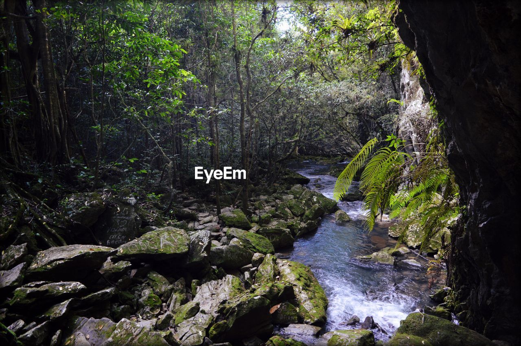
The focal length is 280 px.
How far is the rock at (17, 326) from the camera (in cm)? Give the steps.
Endpoints: (10, 330), (24, 321)
True size ~ 17.7 cm
Size in the image = sqrt((24 - 10)**2 + (330 - 321)**2) = 17 px
Distance from the camera = focal length * true size / size in the image = 280 * 17.7 / 17 = 291.5 cm
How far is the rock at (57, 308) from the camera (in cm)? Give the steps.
Endpoints: (43, 317), (74, 299)
True size ~ 42.6 cm
Size in the image = sqrt((74 - 43)**2 + (317 - 299)**2) = 36 px
Distance from the camera = focal length * true size / size in the image = 280 * 42.6 / 36 = 331.3 cm
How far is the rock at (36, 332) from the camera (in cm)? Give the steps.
Endpoints: (18, 339), (49, 322)
True size ~ 36.6 cm
Size in the image = sqrt((49 - 18)**2 + (339 - 322)**2) = 35 px
Distance from the camera = focal length * true size / size in the image = 280 * 36.6 / 35 = 292.8 cm
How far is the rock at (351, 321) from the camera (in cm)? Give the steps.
Endpoints: (346, 325), (357, 316)
True size ~ 24.8 cm
Size in the image = sqrt((357 - 346)**2 + (325 - 316)**2) = 14 px
Distance from the camera = focal length * true size / size in the image = 280 * 24.8 / 14 = 496.0 cm
